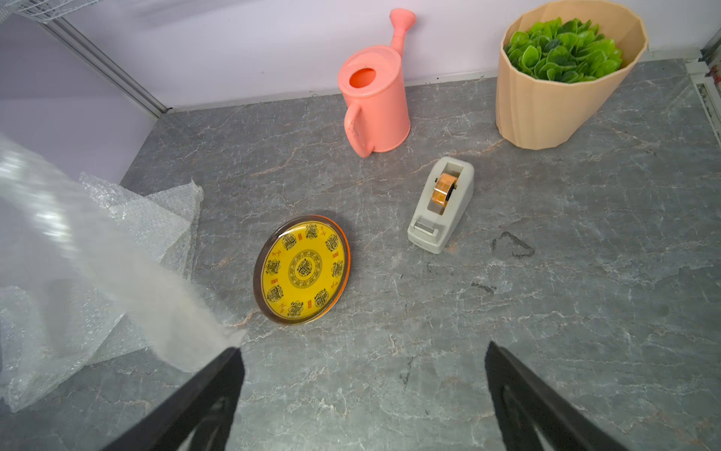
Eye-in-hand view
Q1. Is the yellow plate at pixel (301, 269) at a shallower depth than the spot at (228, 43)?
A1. Yes.

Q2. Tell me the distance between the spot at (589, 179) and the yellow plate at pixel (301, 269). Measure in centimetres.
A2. 41.1 centimetres.

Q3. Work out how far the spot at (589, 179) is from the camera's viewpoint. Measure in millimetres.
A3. 335 millimetres.

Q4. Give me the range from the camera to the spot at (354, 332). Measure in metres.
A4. 0.337 metres.

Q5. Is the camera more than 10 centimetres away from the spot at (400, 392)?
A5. Yes.

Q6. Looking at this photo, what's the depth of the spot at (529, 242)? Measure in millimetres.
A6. 323 millimetres.

